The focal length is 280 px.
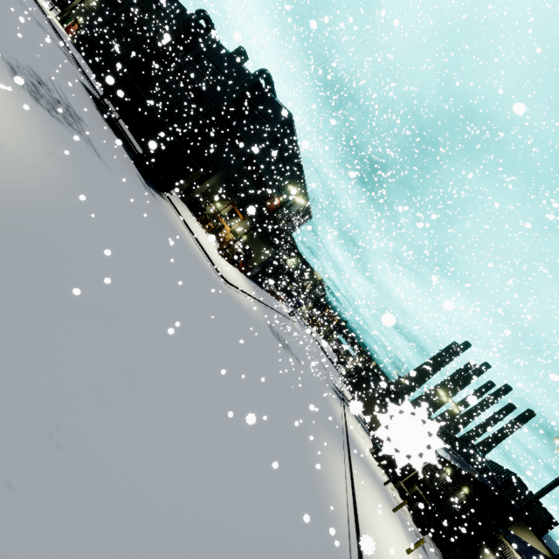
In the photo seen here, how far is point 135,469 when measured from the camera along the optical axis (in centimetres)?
486

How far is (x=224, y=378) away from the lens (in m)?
10.4

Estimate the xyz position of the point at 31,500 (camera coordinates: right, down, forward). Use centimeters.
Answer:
(-301, 267, 338)

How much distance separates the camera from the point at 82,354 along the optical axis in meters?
5.50

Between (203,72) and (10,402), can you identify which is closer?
(10,402)

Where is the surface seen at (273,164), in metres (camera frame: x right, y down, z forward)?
(-0.71, -14.28, 34.75)

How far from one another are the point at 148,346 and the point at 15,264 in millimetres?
3419

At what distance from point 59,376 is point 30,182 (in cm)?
626

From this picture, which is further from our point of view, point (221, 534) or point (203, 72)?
point (203, 72)

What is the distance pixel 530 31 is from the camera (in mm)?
11352

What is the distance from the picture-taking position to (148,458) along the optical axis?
206 inches

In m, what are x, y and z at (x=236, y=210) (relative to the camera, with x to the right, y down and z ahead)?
(-5.24, -8.42, 33.88)

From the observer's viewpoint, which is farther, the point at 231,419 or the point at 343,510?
the point at 343,510

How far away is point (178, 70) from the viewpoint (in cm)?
3472

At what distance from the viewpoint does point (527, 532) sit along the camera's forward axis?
2544cm

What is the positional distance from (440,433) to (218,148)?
5302cm

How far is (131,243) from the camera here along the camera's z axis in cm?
1129

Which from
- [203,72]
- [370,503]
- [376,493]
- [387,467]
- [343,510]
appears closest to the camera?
[343,510]

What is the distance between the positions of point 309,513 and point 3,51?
2350cm

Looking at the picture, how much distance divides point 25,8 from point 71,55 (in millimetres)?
5134

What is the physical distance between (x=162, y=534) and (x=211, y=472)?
6.72 ft

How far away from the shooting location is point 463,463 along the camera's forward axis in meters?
31.8

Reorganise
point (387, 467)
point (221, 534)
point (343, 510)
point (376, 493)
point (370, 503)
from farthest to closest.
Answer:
point (387, 467), point (376, 493), point (370, 503), point (343, 510), point (221, 534)
